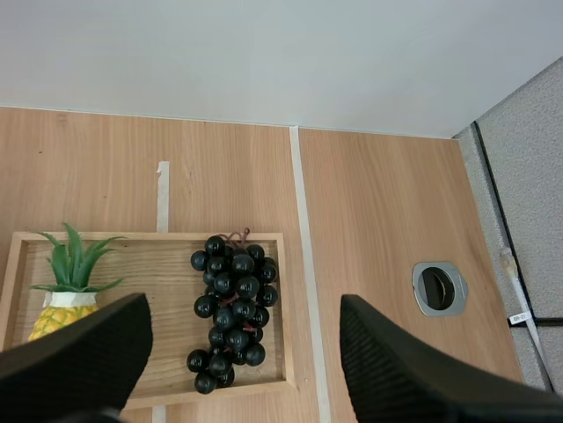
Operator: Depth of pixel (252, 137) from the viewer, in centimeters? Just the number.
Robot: 43.9
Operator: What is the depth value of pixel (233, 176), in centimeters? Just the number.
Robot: 41.6
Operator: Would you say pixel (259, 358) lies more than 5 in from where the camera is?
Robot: Yes
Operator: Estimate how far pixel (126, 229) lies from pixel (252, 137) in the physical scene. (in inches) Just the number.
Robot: 7.4
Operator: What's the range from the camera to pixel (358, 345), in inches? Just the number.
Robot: 3.7
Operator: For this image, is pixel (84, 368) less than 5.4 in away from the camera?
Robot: Yes
